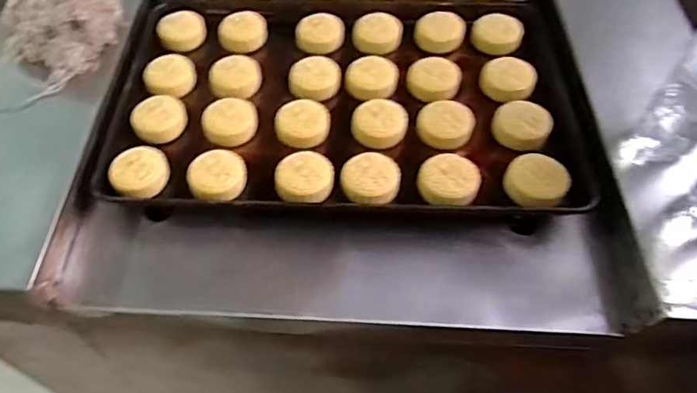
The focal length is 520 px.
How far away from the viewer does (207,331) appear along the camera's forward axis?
59.1 cm

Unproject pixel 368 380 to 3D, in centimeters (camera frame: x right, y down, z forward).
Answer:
(2.9, 27.1, 77.2)

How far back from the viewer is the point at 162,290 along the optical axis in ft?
1.926

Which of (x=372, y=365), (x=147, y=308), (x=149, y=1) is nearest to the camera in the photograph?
(x=147, y=308)

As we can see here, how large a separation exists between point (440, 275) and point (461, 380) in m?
0.446

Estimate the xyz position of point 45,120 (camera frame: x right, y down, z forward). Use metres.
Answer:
(-0.412, -0.103, 0.679)

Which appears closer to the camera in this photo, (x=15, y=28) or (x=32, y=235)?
(x=32, y=235)

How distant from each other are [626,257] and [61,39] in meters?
0.771

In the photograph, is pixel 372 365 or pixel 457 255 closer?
pixel 457 255

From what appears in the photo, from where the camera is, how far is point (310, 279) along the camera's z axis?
608 millimetres

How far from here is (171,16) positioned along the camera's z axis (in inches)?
31.53

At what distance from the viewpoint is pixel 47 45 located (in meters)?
0.707

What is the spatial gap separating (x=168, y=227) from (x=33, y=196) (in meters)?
0.191

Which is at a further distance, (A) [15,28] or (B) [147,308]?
(A) [15,28]

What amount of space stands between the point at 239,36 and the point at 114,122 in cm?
24.0

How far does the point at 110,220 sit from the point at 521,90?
568 millimetres

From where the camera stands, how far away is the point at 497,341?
59.5 cm

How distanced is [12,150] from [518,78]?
26.89 inches

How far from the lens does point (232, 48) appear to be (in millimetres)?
795

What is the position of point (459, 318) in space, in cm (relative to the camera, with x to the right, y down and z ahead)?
(12.0, 13.4, 58.8)

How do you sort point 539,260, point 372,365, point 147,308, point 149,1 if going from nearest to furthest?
point 147,308
point 539,260
point 372,365
point 149,1

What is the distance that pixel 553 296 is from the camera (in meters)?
0.601

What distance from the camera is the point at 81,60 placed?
711 mm
